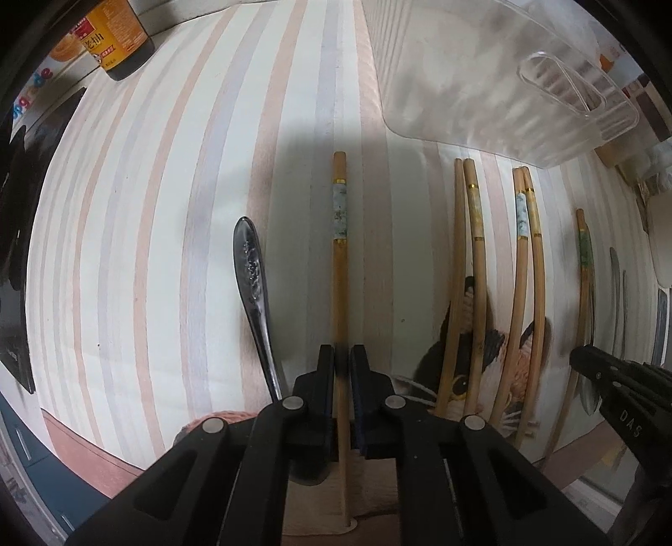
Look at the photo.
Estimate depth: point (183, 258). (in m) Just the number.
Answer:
0.120
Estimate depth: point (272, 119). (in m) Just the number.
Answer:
0.129
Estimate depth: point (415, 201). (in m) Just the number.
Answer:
0.129
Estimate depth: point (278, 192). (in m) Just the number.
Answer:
0.126
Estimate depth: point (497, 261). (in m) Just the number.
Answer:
0.129
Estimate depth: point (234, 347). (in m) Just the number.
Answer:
0.118
